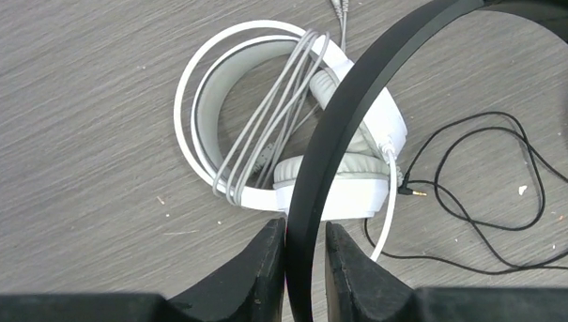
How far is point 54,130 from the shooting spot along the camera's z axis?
1.503ft

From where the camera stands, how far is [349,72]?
0.12 metres

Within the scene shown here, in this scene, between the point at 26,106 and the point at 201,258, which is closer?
the point at 201,258

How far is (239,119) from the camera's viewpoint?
0.43m

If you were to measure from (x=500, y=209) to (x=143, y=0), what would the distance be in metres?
0.44

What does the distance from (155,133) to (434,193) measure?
0.977ft

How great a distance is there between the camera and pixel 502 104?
1.314 feet

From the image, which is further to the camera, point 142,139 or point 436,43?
point 142,139

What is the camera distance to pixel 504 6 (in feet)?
0.41

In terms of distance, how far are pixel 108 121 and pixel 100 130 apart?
0.48 inches

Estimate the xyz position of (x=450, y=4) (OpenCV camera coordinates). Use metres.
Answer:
(0.047, -0.044, 0.112)

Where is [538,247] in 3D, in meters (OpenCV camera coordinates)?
(0.252, 0.086, 0.381)

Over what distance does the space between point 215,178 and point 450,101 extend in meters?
0.25

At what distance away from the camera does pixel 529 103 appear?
39.7 cm

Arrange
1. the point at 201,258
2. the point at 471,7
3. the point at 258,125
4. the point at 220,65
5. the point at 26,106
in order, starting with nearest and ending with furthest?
the point at 471,7
the point at 258,125
the point at 220,65
the point at 201,258
the point at 26,106

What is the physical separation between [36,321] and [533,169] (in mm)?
448

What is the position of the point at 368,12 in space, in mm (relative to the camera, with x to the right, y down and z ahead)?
(89, -156, 428)

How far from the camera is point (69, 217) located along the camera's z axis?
1.460ft

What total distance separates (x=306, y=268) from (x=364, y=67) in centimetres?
5.9

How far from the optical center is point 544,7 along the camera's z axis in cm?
12.3

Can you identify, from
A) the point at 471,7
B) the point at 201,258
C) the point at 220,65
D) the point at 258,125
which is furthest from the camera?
the point at 201,258

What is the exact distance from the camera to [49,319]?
0.108ft

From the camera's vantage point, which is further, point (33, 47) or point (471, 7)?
point (33, 47)
